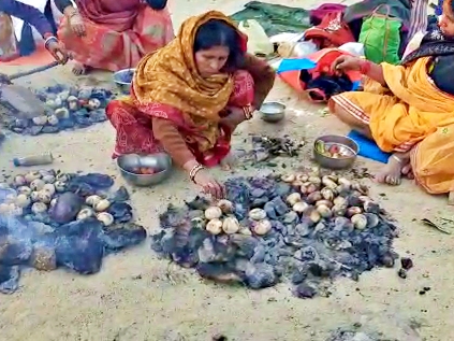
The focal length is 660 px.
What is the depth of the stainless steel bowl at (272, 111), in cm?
482.0
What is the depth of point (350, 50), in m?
5.344
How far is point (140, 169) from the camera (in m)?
4.035
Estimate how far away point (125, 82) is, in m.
5.309
